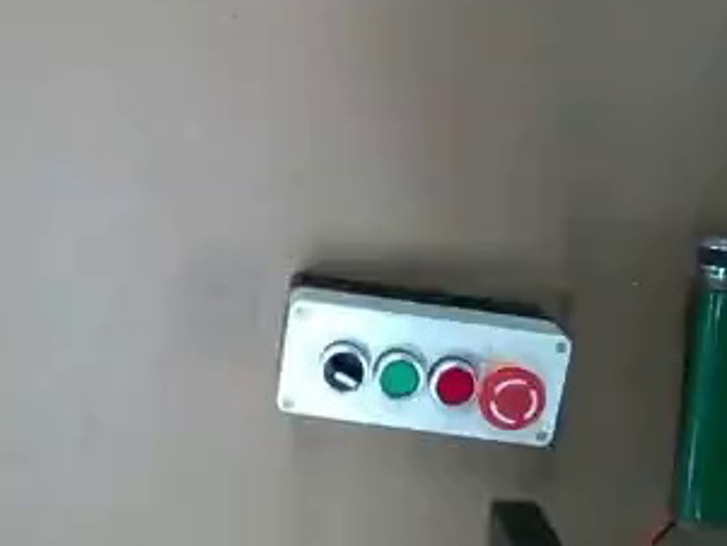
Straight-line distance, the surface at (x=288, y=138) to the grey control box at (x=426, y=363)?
16.6 cm.
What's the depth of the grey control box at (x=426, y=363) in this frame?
57.0 cm.
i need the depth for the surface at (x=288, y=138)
59.9 cm.
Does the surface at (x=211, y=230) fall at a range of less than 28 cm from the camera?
Nope.
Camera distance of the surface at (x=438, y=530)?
67.7 cm.
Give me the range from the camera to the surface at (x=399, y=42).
59.0 cm.
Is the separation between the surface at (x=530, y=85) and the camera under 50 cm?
Nope.
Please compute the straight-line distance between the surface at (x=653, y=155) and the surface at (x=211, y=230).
29.1 cm.
